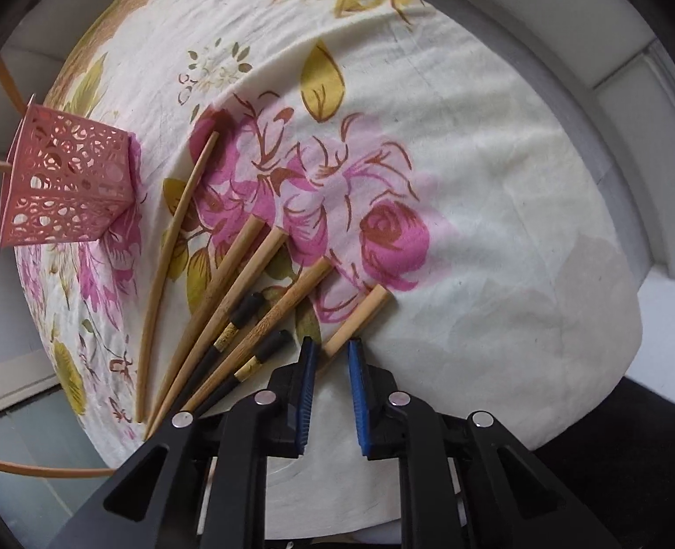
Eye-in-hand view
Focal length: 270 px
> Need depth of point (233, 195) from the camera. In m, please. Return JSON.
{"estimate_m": 0.131}
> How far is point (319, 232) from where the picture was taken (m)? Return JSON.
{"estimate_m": 0.124}
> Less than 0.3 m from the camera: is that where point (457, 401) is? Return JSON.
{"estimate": true}
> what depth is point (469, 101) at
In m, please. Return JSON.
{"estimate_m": 0.101}
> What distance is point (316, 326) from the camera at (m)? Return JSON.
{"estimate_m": 0.129}
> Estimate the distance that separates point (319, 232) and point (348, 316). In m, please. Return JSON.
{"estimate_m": 0.041}
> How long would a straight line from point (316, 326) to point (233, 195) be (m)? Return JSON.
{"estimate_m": 0.080}
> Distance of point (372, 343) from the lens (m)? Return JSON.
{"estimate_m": 0.124}
